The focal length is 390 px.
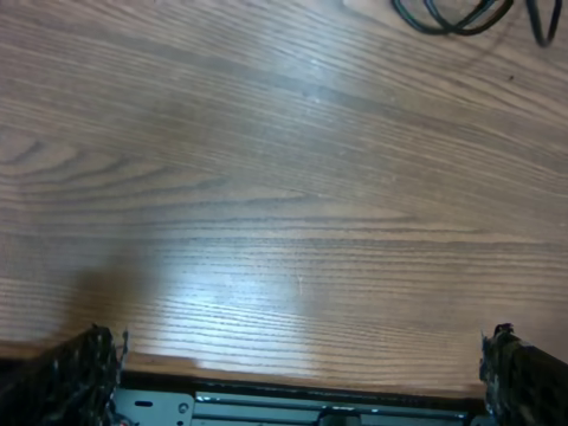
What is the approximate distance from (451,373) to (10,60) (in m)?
0.501

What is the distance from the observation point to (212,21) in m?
0.289

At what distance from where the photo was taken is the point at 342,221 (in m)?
0.350

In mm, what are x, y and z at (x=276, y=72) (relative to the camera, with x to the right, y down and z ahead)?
(-6, -111, 304)

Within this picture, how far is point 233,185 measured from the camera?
1.081 feet

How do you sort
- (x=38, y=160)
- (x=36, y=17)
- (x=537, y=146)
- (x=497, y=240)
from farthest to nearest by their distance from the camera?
(x=497, y=240) → (x=537, y=146) → (x=38, y=160) → (x=36, y=17)

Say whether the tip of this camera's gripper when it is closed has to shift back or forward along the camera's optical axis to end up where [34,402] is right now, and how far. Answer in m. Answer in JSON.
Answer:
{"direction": "back", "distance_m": 0.024}

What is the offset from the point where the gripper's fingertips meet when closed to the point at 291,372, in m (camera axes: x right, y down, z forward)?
(0.004, 0.131, 0.302)

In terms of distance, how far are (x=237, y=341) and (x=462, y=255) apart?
239 mm

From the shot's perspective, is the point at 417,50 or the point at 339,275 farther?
the point at 339,275

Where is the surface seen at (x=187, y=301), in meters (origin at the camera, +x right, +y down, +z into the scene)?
(-0.088, 0.081, 0.359)

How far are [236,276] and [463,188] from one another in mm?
227

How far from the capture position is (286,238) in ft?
1.149

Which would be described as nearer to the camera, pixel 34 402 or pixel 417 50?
pixel 34 402

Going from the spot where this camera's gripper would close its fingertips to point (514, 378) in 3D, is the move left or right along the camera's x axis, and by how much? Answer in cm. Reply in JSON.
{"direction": "right", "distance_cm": 4.7}

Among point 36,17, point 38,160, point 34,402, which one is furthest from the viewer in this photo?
point 38,160

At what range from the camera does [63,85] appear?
0.962ft

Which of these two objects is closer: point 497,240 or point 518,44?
point 518,44

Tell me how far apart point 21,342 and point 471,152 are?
441 millimetres

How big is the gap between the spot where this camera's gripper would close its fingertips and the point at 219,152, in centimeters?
24.7

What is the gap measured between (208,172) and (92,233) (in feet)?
0.362

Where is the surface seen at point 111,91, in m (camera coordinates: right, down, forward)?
(-0.130, -0.092, 0.297)

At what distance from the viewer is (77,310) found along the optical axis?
1.152ft

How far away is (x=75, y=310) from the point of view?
1.151 ft

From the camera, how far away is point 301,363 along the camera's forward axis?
39.5 centimetres

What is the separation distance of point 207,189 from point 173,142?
0.047 m

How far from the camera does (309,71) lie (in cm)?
30.6
